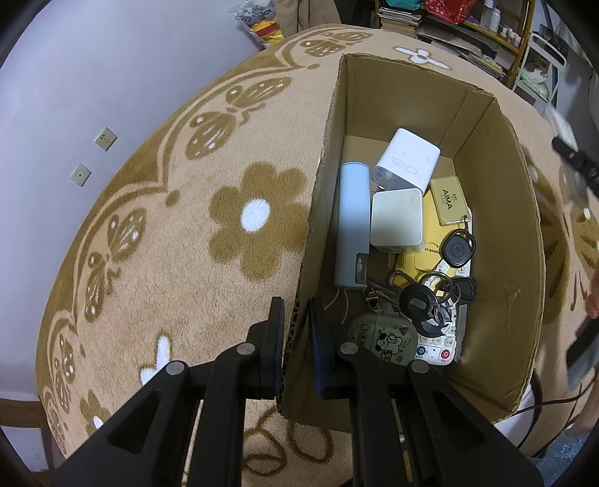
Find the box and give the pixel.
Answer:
(524, 262)

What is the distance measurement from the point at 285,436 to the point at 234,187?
0.261 metres

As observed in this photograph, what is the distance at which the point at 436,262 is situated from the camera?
16.2cm

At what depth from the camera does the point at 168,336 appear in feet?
0.658

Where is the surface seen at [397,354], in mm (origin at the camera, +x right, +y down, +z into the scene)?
(70, 76, 136)

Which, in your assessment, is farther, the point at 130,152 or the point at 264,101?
the point at 130,152

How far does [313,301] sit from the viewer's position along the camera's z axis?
0.111 metres

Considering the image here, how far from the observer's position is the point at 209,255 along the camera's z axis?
8.67 inches

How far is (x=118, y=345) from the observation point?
0.672 feet

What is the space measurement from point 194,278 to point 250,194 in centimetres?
10.4

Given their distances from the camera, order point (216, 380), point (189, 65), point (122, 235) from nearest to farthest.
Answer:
point (216, 380), point (122, 235), point (189, 65)

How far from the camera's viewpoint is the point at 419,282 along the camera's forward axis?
0.163 meters

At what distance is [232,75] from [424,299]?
1.529 feet

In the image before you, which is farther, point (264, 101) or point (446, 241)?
point (264, 101)

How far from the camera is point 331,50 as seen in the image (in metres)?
0.318

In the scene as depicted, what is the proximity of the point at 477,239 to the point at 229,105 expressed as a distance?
37.0 cm

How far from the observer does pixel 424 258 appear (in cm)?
16.6

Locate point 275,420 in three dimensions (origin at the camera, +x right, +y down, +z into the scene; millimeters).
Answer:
(-19, 162, 167)
